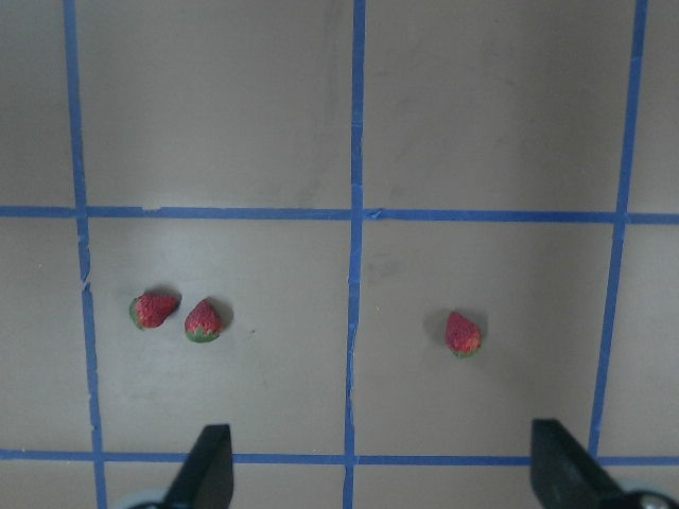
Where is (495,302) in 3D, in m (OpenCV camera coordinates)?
(0.143, 0.043, 0.454)

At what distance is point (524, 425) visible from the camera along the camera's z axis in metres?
0.475

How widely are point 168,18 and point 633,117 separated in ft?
1.333

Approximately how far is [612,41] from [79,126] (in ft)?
1.515

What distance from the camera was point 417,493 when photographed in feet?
1.597

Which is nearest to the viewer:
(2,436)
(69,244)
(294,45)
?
(294,45)

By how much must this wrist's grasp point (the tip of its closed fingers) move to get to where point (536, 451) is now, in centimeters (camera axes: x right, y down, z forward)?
(4.4, -0.1, -1.8)

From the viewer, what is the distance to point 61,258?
0.444 m

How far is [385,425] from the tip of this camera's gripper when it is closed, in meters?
0.332

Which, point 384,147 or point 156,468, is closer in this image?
point 384,147

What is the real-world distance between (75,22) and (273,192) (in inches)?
8.48

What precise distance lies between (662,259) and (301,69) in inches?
14.37

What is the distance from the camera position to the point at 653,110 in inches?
16.72

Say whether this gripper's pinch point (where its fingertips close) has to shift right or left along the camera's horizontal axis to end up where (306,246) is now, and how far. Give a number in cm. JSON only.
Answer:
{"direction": "left", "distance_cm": 4.4}

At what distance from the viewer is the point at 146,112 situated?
1.389 feet

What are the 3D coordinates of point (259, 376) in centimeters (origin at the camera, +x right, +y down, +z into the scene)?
(-7.7, 11.4, 46.5)

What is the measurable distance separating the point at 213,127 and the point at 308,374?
0.787 feet

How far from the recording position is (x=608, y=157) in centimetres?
43.1

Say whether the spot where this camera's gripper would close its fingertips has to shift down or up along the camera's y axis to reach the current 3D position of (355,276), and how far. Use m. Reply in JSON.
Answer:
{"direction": "up", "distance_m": 0.040}

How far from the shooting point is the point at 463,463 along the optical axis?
0.481 metres

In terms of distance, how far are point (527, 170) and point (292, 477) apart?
0.366 metres

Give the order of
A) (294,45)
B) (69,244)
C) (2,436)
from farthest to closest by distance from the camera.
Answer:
(2,436)
(69,244)
(294,45)

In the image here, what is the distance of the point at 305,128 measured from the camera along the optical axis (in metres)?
0.426

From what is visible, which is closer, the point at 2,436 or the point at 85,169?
the point at 85,169

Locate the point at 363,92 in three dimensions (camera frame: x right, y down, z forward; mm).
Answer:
(19, -140, 422)

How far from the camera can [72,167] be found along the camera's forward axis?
430 mm

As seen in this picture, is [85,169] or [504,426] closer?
[85,169]
